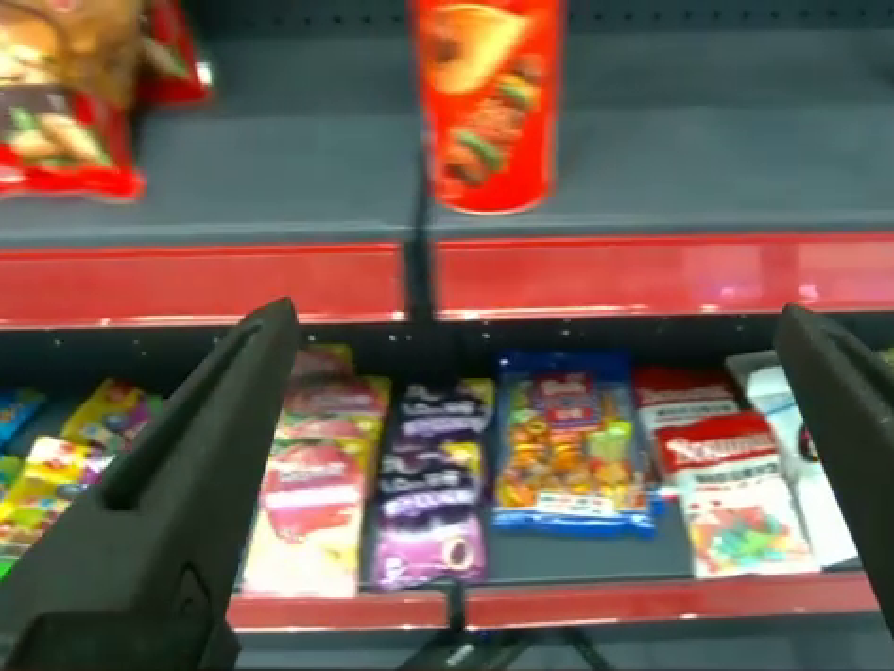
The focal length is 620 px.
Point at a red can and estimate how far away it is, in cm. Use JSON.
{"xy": [488, 40], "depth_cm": 25.9}
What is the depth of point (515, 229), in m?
0.305
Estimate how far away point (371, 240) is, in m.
0.304
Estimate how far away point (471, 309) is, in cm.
31.3
